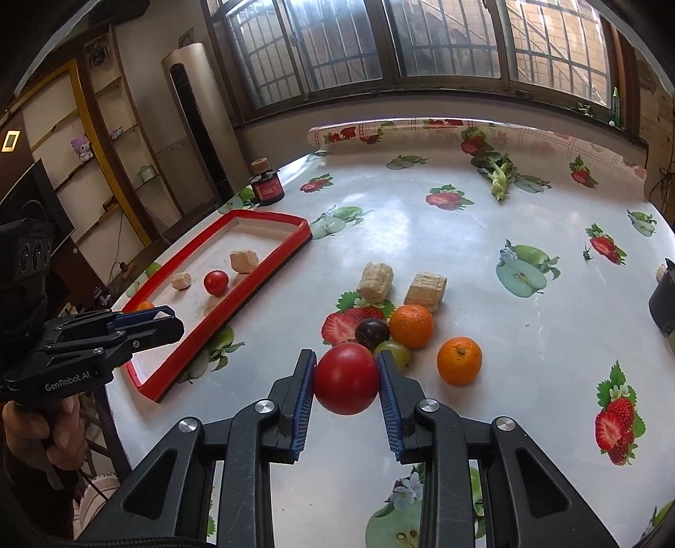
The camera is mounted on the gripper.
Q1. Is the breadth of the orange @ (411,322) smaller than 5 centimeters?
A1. Yes.

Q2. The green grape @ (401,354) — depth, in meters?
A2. Close to 0.185 meters.

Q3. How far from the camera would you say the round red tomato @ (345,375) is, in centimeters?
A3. About 10.2 centimeters from the camera.

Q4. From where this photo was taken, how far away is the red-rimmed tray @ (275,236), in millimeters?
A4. Close to 381 millimeters.

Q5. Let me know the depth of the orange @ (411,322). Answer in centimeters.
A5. Maybe 19.2 centimeters.

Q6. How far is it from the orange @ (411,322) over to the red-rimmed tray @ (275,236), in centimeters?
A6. Around 26.7 centimeters.

